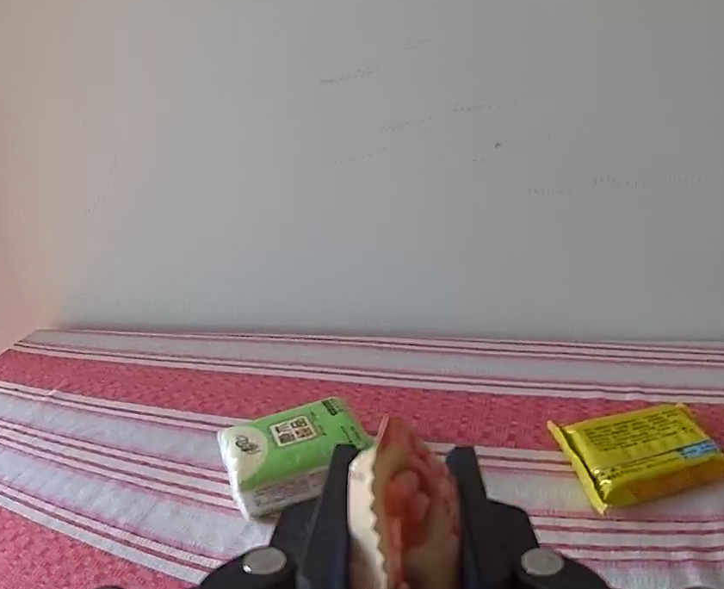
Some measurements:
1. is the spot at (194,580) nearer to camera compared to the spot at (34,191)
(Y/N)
Y
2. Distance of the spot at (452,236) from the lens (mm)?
375 millimetres
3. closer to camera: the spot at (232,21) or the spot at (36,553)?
the spot at (36,553)
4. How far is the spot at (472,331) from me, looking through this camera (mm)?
398 millimetres
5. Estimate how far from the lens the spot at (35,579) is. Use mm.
190 millimetres
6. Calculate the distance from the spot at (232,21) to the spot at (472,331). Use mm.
300 millimetres
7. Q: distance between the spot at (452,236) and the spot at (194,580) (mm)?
278 millimetres
